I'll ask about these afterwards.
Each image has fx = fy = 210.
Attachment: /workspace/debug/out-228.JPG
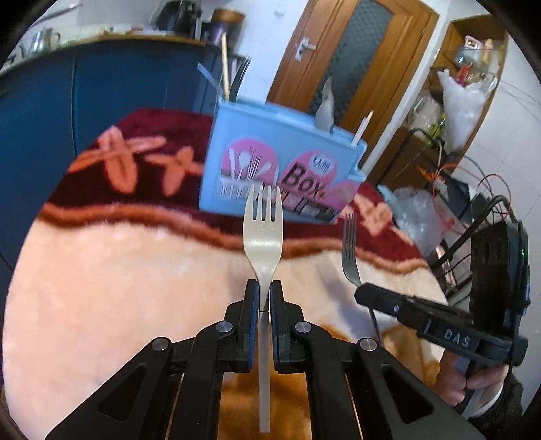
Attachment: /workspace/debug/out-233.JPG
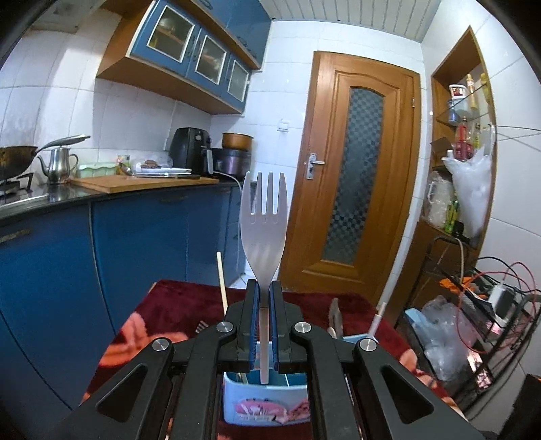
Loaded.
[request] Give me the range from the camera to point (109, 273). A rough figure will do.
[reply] Around 0.52 m
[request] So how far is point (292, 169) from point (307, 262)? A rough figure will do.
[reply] Around 0.69 m
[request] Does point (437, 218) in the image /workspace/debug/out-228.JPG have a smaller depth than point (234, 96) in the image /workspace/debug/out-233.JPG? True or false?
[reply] True
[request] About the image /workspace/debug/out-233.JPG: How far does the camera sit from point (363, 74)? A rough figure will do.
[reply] Around 1.06 m
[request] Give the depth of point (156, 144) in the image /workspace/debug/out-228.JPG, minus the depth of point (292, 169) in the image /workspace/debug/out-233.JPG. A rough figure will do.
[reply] -1.19 m
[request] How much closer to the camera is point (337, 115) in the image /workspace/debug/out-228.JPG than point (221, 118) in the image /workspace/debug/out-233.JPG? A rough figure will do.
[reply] 0.29 m
